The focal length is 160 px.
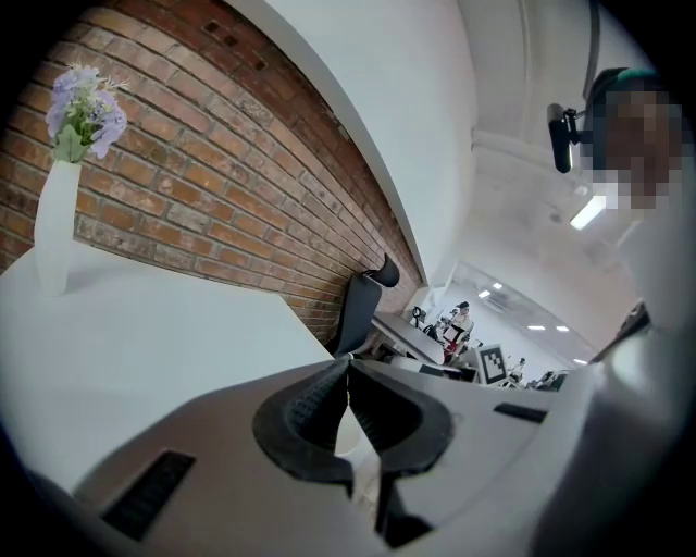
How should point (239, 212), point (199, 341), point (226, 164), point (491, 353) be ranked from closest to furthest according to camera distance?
point (491, 353), point (199, 341), point (226, 164), point (239, 212)

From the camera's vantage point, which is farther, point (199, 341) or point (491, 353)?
point (199, 341)

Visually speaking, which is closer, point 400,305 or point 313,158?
point 313,158

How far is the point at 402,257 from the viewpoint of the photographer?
155.9 cm

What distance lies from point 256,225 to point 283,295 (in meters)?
0.341

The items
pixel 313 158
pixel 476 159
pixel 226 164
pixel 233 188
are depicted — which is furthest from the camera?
pixel 476 159

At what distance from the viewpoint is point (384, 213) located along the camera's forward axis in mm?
981

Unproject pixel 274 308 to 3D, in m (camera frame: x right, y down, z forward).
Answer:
(-0.273, 0.114, 0.574)

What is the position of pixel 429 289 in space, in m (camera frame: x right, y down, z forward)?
(1.461, 0.219, 2.796)

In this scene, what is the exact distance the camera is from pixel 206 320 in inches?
12.54

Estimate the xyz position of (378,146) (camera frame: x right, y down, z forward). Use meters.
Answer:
(0.112, -0.483, 0.503)

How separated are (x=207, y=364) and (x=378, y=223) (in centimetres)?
102.1

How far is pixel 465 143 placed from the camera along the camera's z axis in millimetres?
1113

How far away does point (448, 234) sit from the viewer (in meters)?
2.037

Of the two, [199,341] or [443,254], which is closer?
[199,341]

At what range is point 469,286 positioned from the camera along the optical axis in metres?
4.326

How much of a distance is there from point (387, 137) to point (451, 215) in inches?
65.85

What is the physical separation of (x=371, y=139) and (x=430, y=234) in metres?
1.141

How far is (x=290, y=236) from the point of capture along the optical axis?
1.996 feet

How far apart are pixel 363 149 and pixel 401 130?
0.656 feet

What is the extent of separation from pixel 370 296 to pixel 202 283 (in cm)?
92.7

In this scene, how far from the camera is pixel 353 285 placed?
893mm

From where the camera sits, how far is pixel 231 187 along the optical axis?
0.379 meters
